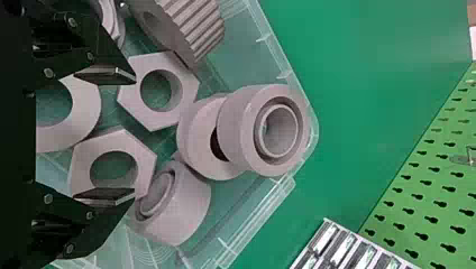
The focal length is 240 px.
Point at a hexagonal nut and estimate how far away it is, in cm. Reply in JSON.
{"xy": [161, 63], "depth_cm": 27.9}
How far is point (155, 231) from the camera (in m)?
0.262
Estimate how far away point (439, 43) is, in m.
0.722
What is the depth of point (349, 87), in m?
0.543
